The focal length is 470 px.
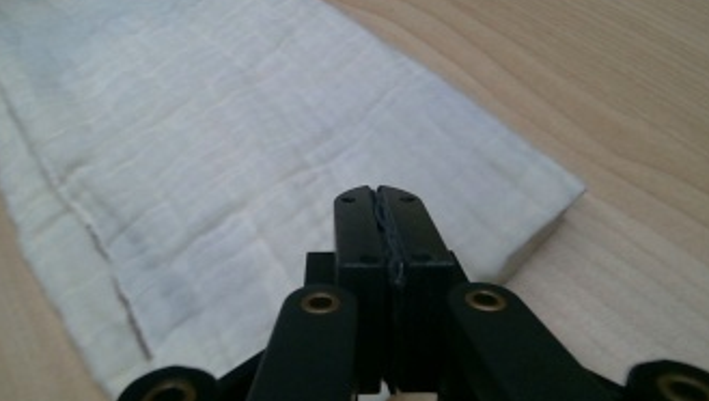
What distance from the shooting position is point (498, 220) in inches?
6.05

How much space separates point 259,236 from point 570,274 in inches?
3.90

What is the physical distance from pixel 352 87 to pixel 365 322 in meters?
0.129

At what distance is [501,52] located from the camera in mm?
190

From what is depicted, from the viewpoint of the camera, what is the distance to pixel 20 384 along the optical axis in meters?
0.142

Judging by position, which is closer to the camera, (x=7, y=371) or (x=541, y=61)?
(x=7, y=371)

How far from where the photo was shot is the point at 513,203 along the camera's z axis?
0.156 m

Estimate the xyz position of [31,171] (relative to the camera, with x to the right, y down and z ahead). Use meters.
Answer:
(-0.131, -0.012, 0.183)

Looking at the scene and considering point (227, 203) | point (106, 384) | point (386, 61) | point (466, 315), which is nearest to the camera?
point (466, 315)

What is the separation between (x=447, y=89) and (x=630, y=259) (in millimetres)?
86

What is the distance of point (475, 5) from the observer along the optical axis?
0.204 metres

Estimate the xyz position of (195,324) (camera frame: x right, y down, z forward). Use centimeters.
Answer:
(-5.1, 3.9, 14.7)

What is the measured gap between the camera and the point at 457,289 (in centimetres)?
7.2

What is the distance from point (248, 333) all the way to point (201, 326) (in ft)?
0.053

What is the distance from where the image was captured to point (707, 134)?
0.164 metres

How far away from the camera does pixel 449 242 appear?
0.151m

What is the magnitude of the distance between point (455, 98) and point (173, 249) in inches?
4.62

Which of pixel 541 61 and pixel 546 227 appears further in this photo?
pixel 541 61

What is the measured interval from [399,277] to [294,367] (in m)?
0.026

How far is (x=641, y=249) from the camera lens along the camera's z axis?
0.481 feet

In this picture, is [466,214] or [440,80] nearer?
[466,214]

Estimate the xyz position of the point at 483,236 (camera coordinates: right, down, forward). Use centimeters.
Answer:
(4.1, 1.1, 15.2)

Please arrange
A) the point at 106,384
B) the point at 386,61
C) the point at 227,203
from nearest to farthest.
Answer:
the point at 106,384 < the point at 227,203 < the point at 386,61
